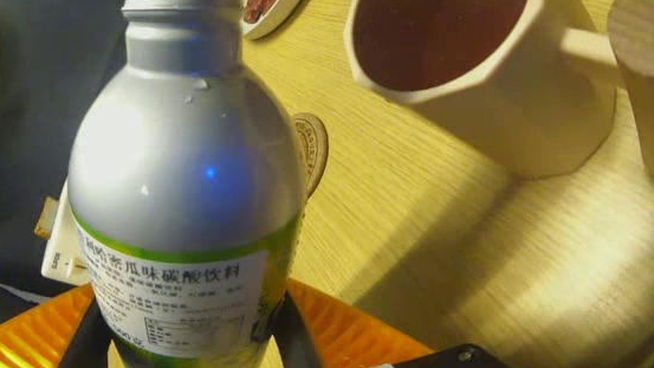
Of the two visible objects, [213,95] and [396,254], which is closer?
[213,95]

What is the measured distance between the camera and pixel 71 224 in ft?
1.326

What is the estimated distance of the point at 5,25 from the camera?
19.90 inches

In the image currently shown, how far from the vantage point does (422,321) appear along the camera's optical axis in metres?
0.211

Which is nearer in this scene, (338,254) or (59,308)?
(59,308)

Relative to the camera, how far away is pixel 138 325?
3.78 inches

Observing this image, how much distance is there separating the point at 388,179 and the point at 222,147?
205 mm

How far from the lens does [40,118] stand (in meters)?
0.621

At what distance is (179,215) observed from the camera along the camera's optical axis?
7.6cm

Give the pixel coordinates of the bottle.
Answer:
(185,165)

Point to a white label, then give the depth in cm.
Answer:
[182, 307], 9.0 cm

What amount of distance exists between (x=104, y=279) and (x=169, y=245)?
3.1 centimetres

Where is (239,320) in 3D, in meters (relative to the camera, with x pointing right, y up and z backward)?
(-0.022, -0.045, -0.104)

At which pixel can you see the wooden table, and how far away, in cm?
(490, 259), 19.7 cm

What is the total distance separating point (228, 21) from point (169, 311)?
8.4 cm

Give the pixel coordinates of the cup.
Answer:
[466,46]

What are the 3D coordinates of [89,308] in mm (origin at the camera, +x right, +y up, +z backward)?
(-76, -53, -109)

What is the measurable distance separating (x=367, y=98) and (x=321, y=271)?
0.523 ft

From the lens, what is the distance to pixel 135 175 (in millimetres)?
73

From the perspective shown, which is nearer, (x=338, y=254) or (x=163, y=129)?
(x=163, y=129)

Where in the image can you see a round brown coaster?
(311, 150)

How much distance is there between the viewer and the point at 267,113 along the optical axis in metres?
0.089
